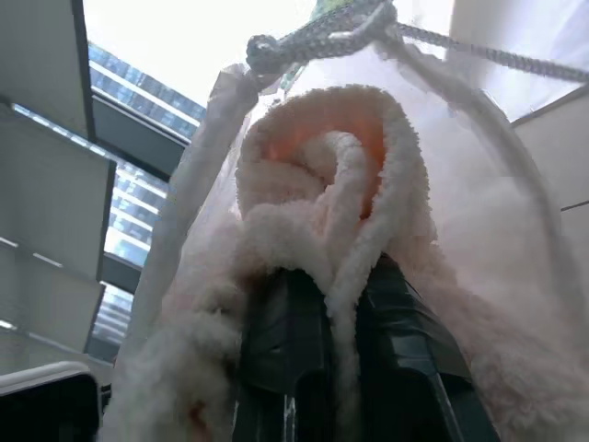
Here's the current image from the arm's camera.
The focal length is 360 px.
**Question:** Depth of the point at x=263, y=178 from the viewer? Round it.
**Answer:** 10 cm

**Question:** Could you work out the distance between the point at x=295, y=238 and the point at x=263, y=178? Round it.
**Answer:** 3 cm

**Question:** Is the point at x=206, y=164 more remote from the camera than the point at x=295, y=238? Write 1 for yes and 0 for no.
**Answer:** 1

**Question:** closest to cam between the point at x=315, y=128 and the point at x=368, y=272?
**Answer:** the point at x=368, y=272

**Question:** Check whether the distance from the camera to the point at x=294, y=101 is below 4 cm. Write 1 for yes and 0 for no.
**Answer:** 0

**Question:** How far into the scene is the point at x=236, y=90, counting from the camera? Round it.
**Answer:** 10 cm

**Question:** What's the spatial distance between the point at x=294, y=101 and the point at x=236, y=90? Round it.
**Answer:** 2 cm

